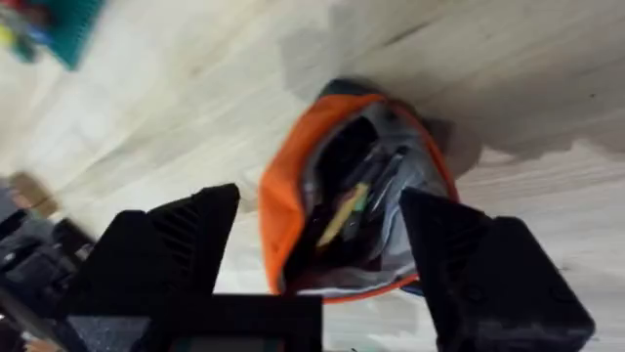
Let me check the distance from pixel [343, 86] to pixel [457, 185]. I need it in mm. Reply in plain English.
The real-world distance between pixel [343, 86] and pixel [457, 185] is approximately 112 mm.
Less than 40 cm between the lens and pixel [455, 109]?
Yep
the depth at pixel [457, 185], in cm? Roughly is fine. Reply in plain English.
The distance between the lens and pixel [457, 185] is 26 cm.
